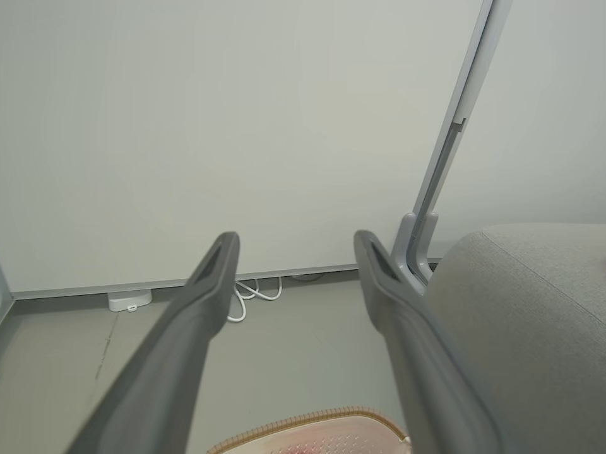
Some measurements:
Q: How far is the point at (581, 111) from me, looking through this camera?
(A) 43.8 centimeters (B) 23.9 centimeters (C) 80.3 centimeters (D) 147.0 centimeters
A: C
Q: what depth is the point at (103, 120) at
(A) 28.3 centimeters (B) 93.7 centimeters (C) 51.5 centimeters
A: C
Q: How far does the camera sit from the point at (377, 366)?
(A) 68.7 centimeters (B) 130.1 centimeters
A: A
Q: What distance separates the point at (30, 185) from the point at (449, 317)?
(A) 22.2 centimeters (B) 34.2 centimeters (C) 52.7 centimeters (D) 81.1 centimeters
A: D
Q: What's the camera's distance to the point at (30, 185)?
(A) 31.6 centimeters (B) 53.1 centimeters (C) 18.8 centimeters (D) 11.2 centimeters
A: B
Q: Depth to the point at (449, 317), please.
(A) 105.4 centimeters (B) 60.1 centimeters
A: B
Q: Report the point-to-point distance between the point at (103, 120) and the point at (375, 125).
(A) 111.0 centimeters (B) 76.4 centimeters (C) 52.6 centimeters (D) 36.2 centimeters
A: C
